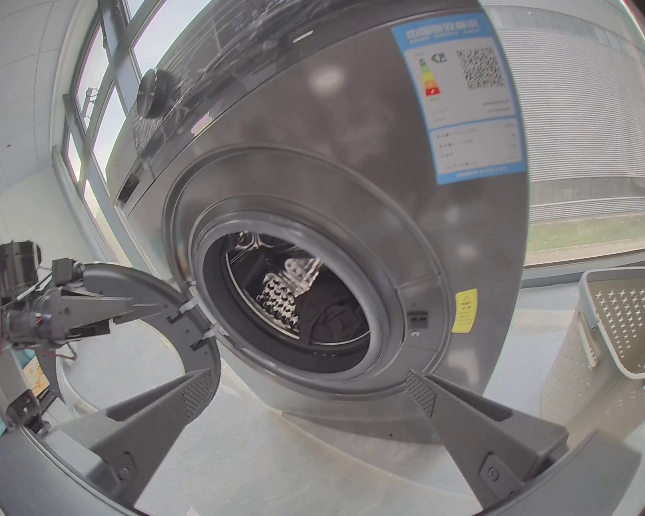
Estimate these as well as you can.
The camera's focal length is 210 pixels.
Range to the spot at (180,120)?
~15.7 centimeters
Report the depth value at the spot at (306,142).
~14.6 centimeters
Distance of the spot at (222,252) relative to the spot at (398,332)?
~29.5 centimeters
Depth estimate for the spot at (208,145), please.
~17.0 centimeters
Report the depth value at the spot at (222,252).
~33.1 centimeters
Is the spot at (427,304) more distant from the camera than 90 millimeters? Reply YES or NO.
YES
